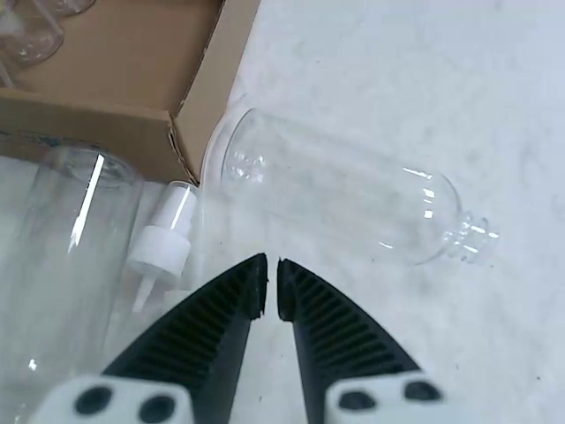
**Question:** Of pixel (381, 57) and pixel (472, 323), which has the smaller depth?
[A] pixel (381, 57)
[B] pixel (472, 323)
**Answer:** B

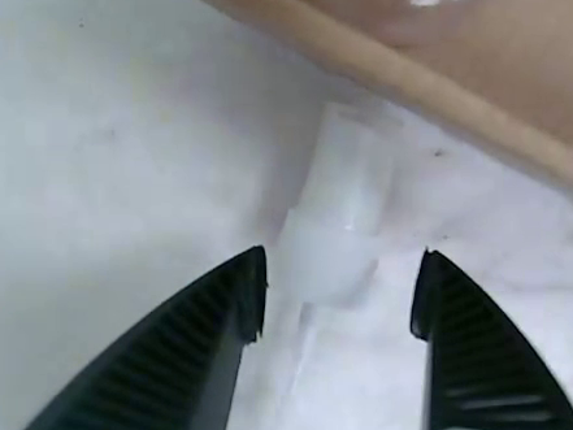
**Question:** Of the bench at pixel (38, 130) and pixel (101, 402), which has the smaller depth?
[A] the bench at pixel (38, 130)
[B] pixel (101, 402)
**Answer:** B

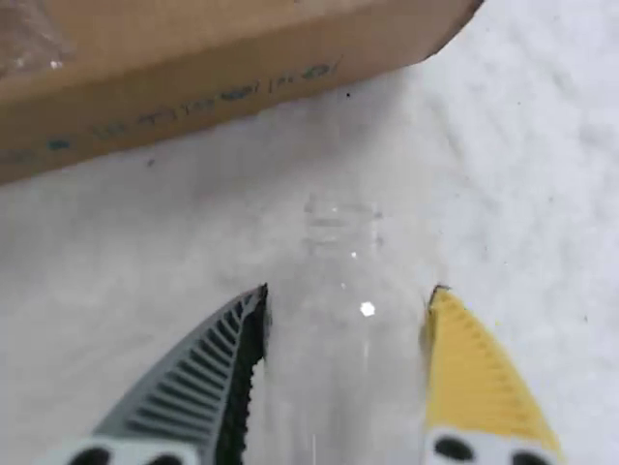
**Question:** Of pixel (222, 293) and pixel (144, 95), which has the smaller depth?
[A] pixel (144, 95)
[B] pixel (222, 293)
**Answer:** A

